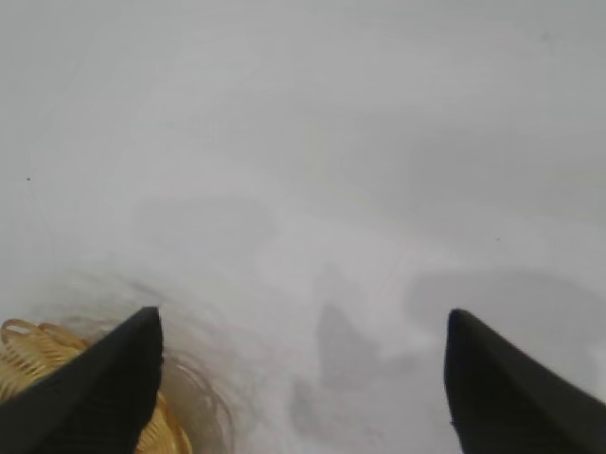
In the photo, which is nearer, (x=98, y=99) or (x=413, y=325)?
(x=413, y=325)

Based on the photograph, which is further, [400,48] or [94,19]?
[94,19]

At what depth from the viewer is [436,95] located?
0.259 meters

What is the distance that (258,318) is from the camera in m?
0.256

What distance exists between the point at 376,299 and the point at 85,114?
25.3 cm

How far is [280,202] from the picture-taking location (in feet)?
0.895

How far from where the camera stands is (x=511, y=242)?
22.3cm

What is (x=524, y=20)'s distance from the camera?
25.4 centimetres

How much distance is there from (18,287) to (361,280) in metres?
0.232

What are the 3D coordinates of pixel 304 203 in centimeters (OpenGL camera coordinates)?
(-0.1, 0.7, -26.7)

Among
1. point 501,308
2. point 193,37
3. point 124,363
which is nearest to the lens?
point 124,363

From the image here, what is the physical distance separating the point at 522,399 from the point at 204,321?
20.9 centimetres

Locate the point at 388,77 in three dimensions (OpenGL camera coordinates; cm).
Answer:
(4.6, 7.8, -27.3)

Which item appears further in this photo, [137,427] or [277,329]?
[277,329]

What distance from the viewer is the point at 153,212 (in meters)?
0.304

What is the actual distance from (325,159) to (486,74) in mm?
94

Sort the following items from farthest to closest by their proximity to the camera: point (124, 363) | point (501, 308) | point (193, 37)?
point (193, 37) > point (501, 308) > point (124, 363)

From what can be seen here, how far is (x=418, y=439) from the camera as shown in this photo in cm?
21.2

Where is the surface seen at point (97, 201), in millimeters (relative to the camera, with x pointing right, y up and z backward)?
(-138, 10, -323)

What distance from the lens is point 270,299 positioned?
0.257 meters

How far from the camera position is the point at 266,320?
25.4 centimetres

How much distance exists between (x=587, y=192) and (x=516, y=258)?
43 mm

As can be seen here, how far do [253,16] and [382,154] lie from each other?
0.141 m
